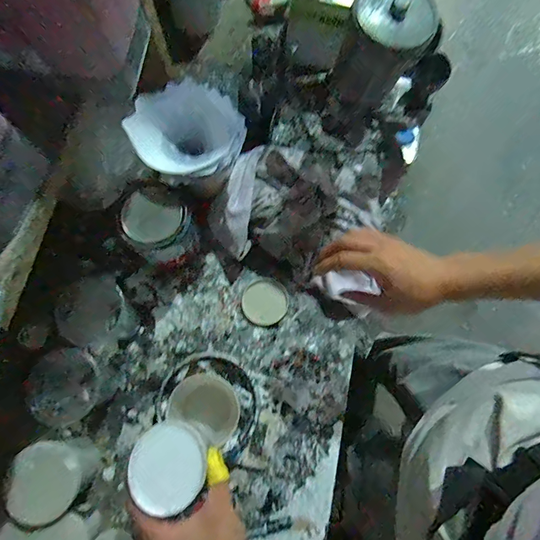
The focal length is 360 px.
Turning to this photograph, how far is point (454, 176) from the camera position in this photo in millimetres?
1780

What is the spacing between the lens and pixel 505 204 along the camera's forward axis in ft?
5.677

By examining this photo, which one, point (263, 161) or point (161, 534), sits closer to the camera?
point (161, 534)

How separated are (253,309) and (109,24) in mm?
446

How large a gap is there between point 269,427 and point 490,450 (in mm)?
313

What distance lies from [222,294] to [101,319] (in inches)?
7.94

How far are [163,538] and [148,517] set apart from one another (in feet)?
0.072

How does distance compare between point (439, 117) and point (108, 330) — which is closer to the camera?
point (108, 330)

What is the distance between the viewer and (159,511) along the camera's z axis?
1.112 feet

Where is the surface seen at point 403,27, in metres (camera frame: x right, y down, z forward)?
(0.147, -0.267, 0.401)

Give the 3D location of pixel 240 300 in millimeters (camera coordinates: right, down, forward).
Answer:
(-51, 53, 633)

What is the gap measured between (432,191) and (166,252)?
64.57 inches

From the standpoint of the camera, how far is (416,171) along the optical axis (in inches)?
69.90

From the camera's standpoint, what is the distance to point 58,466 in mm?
467

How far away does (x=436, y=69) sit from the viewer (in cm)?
87.2

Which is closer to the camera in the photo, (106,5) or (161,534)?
(161,534)

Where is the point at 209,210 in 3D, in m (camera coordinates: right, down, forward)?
(-0.096, -0.095, 0.581)

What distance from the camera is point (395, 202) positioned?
4.617ft

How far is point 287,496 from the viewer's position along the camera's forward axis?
55.1 cm

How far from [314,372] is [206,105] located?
44.3cm

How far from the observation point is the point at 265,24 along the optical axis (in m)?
0.753

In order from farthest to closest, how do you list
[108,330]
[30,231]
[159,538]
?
[108,330]
[30,231]
[159,538]

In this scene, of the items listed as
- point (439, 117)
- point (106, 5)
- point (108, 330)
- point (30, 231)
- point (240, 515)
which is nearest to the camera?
point (30, 231)
